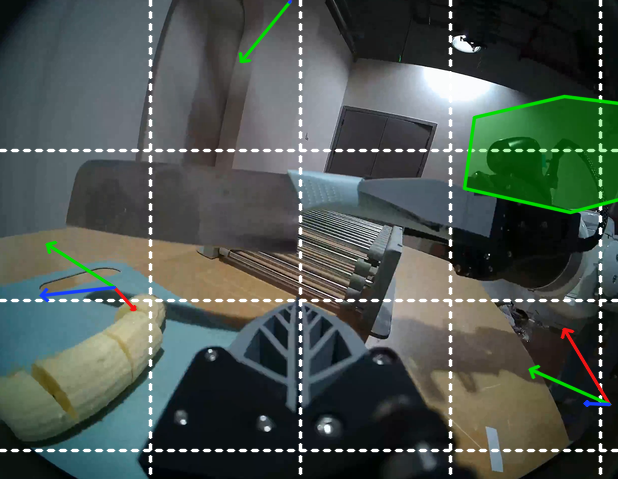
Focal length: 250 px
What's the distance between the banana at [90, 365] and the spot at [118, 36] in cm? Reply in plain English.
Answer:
I get 143.0cm.
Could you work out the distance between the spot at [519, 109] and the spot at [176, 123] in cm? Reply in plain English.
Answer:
Around 446.9cm.
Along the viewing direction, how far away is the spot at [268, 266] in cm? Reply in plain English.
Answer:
About 29.2cm.
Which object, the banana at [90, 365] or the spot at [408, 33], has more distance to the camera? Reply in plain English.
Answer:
The spot at [408, 33] is more distant.
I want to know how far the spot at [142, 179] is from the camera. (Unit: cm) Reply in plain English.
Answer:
Looks like 13.9cm.
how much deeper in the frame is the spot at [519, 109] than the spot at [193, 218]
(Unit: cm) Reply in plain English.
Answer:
Looks like 287.7cm.
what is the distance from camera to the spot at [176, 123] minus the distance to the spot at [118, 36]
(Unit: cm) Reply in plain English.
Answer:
The spot at [176, 123] sits 68.5cm further back.
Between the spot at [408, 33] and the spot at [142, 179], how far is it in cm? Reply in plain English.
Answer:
554.9cm
